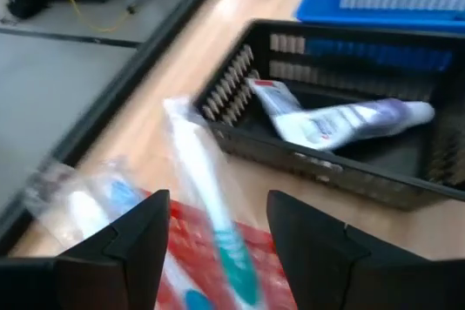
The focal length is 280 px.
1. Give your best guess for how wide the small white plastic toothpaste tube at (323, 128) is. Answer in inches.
0.9 in
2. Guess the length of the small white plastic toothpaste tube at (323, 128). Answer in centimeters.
10.2 cm
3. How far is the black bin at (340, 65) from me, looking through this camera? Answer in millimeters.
209 mm
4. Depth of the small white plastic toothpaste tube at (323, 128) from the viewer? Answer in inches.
7.0 in
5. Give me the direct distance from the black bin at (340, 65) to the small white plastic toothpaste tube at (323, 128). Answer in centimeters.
6.4 cm
